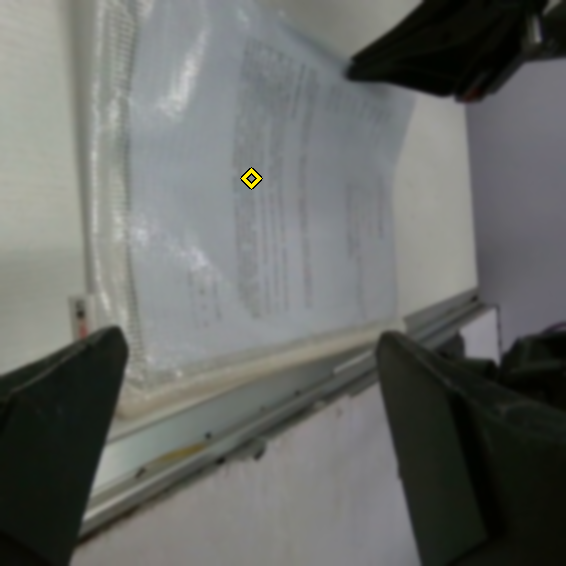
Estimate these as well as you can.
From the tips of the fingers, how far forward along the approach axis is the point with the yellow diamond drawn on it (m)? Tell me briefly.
About 0.166 m.
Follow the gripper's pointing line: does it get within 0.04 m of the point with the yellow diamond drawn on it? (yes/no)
no
